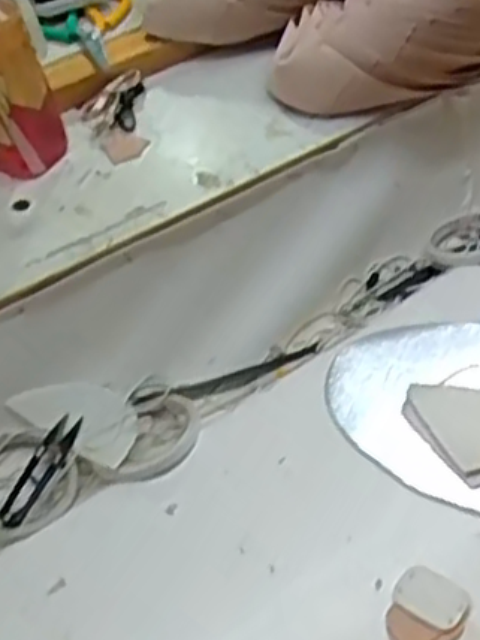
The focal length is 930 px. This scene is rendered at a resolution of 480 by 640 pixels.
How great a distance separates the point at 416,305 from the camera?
827 mm

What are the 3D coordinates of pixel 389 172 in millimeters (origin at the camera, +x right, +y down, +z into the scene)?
(139, -137, 847)

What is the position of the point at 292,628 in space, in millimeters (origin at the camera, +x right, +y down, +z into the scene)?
(36, 212, 638)

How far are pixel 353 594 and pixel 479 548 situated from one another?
96 mm

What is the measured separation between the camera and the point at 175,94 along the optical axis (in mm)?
880

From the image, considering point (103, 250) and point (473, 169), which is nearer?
point (103, 250)

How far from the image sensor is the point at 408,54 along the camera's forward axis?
31.57 inches

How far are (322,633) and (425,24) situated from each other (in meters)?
0.520

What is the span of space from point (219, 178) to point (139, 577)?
13.31 inches

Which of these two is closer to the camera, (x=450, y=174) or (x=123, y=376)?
(x=123, y=376)

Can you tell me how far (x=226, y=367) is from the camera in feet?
2.684

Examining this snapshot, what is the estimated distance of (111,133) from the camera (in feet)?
2.817

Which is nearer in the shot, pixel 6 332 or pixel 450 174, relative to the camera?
pixel 6 332

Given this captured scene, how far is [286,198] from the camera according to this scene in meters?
0.820

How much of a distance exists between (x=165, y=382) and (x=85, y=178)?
19.2 cm

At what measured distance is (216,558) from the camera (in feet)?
2.232

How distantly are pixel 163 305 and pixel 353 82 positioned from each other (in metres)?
0.256

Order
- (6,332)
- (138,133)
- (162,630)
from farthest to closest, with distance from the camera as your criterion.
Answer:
(138,133)
(6,332)
(162,630)

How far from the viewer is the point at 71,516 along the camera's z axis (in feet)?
2.351

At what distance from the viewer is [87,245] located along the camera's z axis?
0.767 metres

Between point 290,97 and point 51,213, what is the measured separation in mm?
237

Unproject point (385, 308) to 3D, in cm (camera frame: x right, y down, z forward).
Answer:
(13.3, -1.0, 83.9)

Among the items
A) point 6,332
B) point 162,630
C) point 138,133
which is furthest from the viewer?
point 138,133
